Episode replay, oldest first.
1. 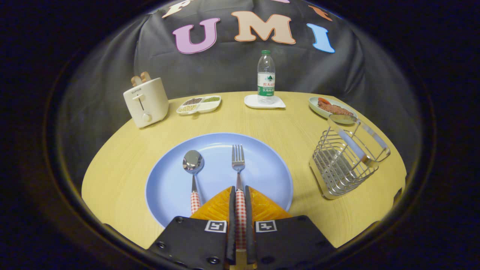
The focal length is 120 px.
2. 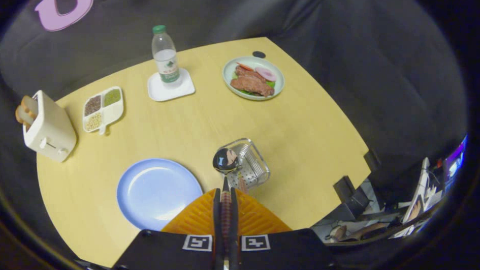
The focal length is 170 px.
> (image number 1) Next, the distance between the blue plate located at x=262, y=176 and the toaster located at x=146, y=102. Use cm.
approx. 39.9 cm
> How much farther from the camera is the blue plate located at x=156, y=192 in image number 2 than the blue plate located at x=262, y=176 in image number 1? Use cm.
15.2 cm
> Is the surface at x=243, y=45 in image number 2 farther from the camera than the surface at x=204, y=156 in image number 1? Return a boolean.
true
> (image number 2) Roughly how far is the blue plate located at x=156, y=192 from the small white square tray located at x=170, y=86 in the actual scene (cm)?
approx. 35.8 cm
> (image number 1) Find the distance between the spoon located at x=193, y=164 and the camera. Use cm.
approx. 18.3 cm
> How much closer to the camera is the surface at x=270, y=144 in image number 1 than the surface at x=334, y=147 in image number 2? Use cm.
21.0 cm
